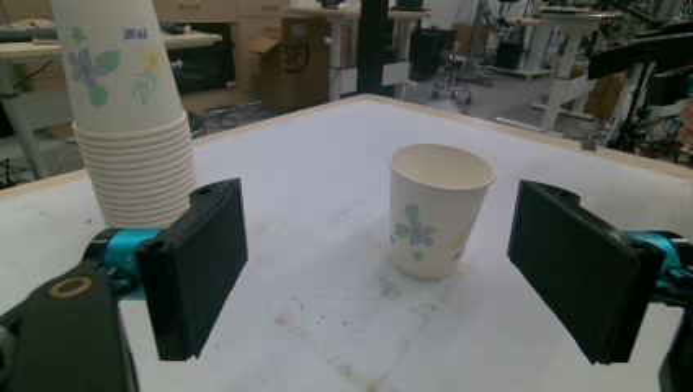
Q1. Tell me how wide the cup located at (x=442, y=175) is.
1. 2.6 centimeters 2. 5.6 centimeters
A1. 2

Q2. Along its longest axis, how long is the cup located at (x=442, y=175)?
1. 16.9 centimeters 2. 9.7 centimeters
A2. 2

